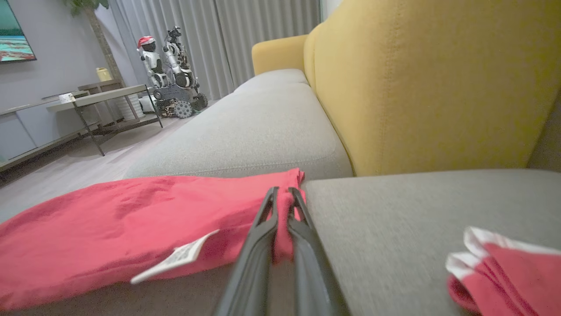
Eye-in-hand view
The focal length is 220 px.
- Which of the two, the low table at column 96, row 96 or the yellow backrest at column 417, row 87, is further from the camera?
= low table
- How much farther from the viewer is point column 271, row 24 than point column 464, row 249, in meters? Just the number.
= 2.80
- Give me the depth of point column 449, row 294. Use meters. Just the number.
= 0.14
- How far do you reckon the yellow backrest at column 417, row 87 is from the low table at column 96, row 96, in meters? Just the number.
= 2.17
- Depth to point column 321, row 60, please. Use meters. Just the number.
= 0.91
